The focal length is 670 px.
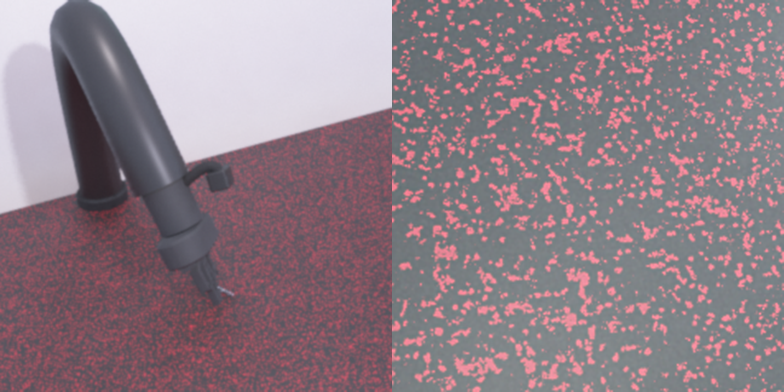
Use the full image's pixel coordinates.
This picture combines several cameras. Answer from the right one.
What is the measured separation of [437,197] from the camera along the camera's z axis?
0.514ft

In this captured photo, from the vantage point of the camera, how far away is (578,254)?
155 millimetres

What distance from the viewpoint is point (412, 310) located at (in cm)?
14.8

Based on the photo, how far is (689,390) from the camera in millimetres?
147
